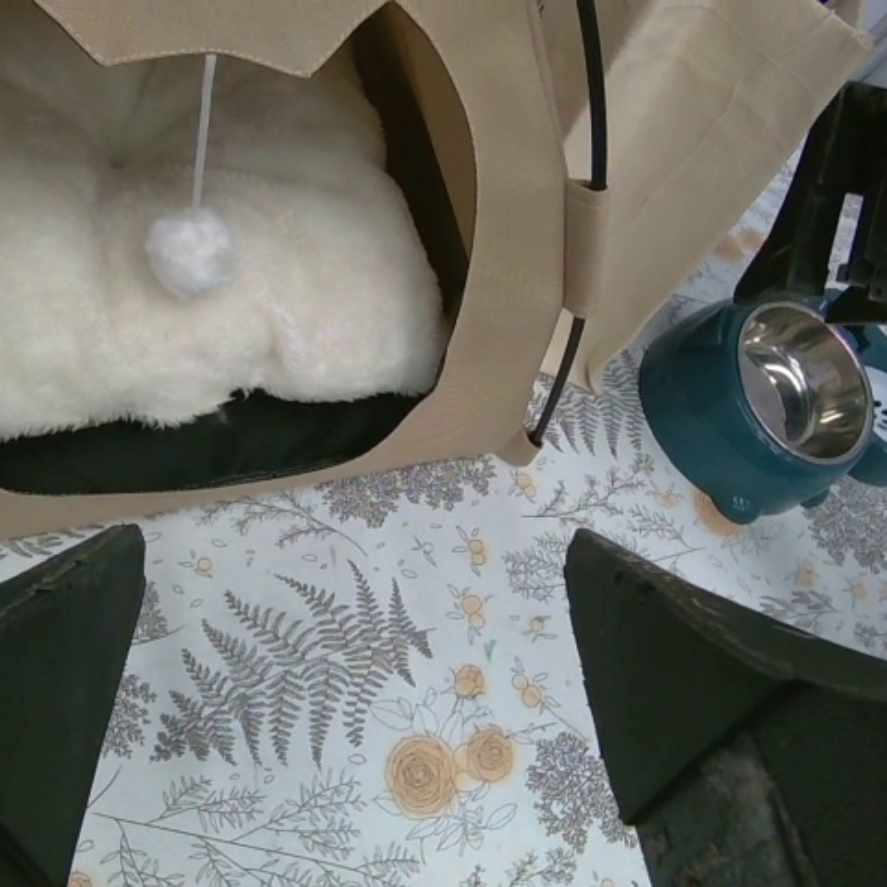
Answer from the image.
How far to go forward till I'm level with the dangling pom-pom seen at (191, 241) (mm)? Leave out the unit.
183
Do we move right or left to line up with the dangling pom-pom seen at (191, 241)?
left
